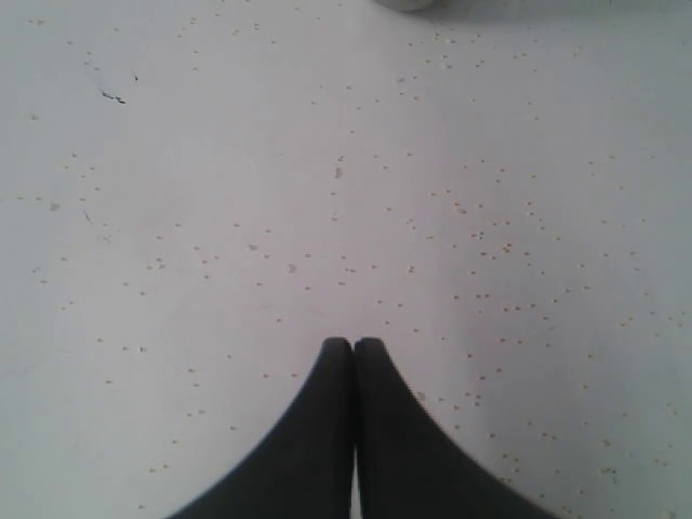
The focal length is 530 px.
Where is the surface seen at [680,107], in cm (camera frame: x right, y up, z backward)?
(20.0, 7.6, -32.1)

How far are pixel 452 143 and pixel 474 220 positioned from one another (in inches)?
1.84

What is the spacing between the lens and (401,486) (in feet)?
0.21

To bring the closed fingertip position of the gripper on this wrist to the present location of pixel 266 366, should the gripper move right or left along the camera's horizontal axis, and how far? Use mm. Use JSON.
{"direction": "left", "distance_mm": 41}

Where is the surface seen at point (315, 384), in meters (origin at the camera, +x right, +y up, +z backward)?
(-0.005, -0.026, -0.093)

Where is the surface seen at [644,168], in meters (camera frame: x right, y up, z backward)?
(0.172, 0.039, -0.308)

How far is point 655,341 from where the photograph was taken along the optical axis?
0.28 meters

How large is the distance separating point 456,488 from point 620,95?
31.8cm

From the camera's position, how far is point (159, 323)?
267 millimetres

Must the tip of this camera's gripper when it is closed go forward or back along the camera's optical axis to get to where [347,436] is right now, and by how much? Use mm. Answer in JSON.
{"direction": "back", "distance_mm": 38}

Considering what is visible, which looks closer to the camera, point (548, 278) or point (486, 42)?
point (548, 278)

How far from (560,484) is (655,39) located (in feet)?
0.88

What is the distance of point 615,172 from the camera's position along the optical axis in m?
0.31

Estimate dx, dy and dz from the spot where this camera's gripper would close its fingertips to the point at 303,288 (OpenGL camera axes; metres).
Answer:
(-0.023, 0.004, -0.157)

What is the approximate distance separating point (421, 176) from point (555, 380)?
0.13m

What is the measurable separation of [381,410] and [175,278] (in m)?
0.21

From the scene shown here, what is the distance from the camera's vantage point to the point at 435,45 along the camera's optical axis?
32.1 cm

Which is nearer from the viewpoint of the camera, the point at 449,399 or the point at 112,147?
the point at 449,399

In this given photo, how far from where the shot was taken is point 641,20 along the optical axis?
0.34 meters

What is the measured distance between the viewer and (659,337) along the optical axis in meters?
0.28

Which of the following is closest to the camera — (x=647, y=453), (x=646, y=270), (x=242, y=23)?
(x=647, y=453)

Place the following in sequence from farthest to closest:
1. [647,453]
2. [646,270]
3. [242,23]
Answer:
1. [242,23]
2. [646,270]
3. [647,453]

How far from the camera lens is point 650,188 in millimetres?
305

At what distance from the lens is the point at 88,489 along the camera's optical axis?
245mm

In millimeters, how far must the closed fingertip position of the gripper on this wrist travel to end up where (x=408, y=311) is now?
161

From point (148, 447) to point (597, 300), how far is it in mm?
238

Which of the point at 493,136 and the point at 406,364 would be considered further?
the point at 493,136
